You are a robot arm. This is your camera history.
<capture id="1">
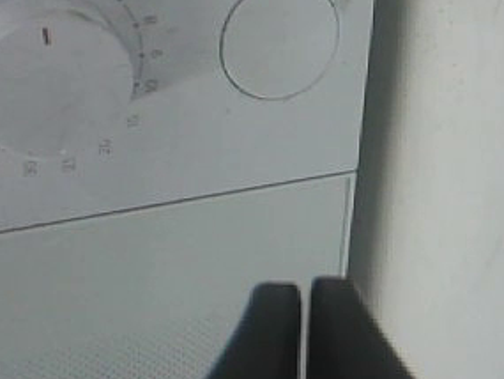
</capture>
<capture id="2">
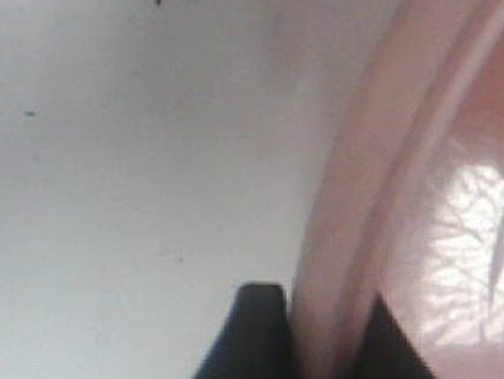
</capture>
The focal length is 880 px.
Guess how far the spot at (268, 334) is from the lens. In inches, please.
4.0
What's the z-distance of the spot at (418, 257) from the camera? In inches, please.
4.5
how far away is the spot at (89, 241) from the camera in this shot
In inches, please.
6.4
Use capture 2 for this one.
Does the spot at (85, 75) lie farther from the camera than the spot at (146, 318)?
no
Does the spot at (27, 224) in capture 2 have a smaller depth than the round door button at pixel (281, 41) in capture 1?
yes
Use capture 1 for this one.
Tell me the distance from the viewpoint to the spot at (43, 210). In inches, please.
9.4
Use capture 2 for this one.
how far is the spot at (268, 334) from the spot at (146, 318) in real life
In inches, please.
3.0
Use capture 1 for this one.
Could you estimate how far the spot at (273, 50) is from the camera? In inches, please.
9.4
